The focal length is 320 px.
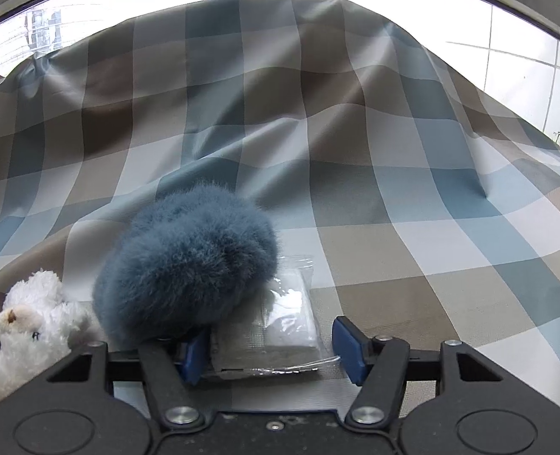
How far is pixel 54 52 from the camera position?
28.9 cm

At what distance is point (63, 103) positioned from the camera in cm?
28.3

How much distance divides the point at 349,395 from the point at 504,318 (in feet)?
0.371

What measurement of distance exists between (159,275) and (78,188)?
233 mm

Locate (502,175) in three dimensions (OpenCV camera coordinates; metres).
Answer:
(0.241, -0.060, 0.280)

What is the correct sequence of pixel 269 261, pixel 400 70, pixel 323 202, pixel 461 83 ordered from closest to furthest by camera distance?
pixel 269 261
pixel 323 202
pixel 400 70
pixel 461 83

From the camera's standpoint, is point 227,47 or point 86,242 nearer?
point 86,242

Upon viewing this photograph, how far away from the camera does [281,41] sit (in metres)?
0.298

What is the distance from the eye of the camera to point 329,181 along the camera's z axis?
261 mm

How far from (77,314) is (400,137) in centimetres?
30.2

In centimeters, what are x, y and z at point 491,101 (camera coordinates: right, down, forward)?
(32.9, -20.2, 38.7)

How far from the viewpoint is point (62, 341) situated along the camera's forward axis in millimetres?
116

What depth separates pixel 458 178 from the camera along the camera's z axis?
277mm

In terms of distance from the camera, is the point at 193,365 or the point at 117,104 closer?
the point at 193,365

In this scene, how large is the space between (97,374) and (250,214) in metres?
0.083

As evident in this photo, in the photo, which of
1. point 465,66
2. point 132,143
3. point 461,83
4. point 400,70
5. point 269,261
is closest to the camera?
point 269,261

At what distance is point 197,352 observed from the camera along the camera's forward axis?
10.7 centimetres

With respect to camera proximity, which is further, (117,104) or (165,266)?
(117,104)

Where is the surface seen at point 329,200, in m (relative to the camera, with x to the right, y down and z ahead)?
(0.040, -0.022, 0.254)

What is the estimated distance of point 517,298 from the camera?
165 mm

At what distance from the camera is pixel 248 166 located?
0.258 metres

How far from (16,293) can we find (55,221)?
0.391 ft

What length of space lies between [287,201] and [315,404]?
0.527 feet
